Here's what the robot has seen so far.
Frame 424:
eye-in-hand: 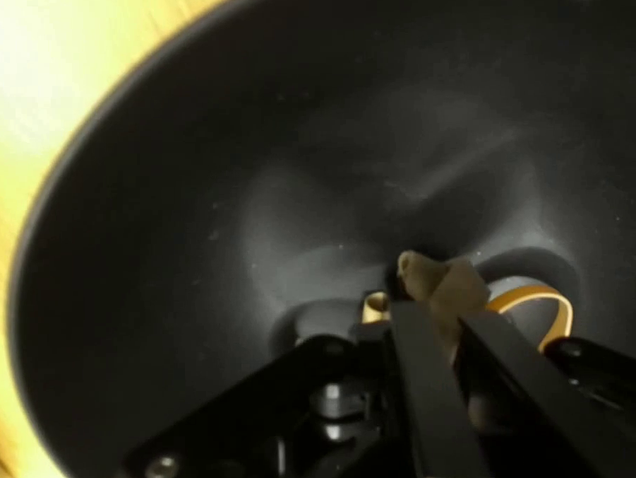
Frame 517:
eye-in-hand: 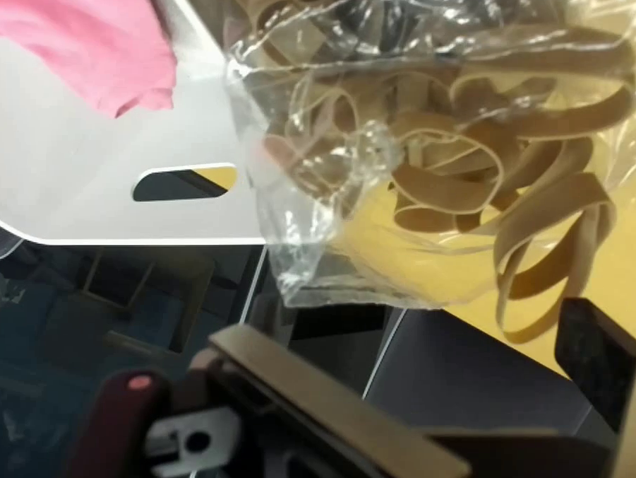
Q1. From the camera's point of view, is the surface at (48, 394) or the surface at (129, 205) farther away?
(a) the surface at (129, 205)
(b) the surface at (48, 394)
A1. b

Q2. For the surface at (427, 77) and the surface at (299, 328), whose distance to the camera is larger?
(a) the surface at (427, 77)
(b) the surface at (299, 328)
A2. b

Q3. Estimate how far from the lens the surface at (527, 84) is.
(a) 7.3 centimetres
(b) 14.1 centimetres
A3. b

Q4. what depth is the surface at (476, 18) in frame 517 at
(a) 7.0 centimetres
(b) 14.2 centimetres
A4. b

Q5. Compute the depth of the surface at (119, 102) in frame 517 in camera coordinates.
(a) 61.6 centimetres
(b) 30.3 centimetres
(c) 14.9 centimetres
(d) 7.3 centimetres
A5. b

